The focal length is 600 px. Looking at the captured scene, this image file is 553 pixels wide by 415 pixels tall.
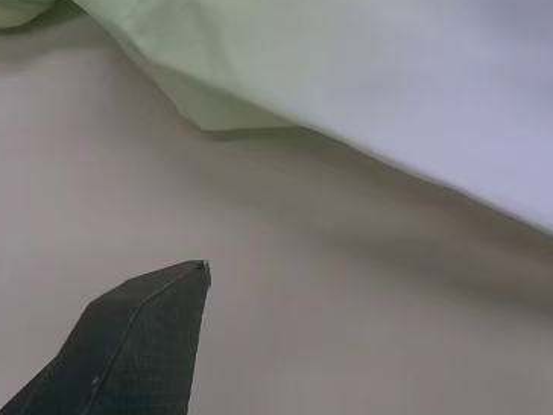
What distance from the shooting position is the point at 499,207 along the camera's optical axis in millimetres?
127

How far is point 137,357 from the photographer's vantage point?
73 millimetres

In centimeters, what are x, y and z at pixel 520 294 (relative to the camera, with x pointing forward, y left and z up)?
(12.7, -5.4, -1.9)

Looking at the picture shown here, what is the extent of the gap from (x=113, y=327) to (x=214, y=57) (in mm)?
107

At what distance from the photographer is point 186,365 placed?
0.291 ft

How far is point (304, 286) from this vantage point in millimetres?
145

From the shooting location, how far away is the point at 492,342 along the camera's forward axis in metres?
0.117

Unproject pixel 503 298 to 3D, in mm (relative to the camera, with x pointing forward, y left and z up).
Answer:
(128, -51, -20)

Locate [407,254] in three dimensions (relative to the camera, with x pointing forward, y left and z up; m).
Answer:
(0.144, -0.032, -0.012)

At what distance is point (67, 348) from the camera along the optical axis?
0.229 ft

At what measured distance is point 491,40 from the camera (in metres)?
0.156

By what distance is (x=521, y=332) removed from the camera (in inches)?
4.64

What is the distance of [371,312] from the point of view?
13.5 centimetres
